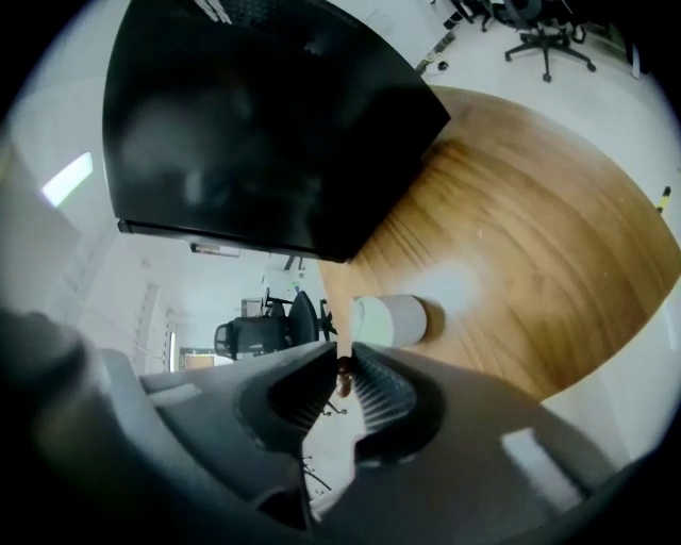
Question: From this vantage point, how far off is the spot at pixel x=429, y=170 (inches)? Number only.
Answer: 9.3

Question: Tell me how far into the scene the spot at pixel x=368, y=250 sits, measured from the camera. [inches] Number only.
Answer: 13.7

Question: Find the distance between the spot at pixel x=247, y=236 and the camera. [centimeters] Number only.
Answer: 24.8

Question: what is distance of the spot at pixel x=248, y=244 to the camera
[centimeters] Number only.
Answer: 26.3

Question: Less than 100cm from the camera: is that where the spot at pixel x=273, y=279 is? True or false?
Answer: false

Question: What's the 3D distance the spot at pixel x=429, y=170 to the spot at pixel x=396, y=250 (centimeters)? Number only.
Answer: 15.7

